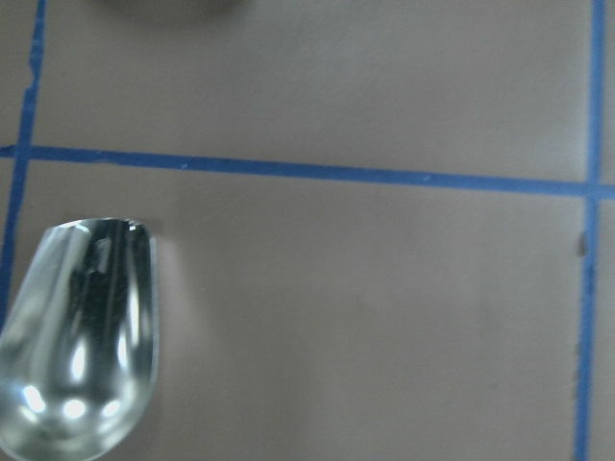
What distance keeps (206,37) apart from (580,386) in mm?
360

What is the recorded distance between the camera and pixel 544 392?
30.6 centimetres

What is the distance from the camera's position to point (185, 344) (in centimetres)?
30.3

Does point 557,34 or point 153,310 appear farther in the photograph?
point 557,34

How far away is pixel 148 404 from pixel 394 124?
258 mm

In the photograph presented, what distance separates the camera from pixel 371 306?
308mm

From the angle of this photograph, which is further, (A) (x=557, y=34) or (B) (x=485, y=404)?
(A) (x=557, y=34)

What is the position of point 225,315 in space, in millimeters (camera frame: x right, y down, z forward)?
(-57, 59, 305)

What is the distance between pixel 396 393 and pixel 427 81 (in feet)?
0.725

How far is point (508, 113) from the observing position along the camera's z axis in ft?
1.048

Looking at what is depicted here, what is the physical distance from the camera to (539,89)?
1.054ft

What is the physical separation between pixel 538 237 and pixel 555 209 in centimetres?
2.4

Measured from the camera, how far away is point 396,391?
0.996 feet

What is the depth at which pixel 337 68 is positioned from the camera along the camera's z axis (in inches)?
12.58

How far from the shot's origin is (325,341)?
30.5 cm

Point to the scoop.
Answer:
(78,346)

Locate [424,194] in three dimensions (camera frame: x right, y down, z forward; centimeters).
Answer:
(8.2, -2.4, 31.4)
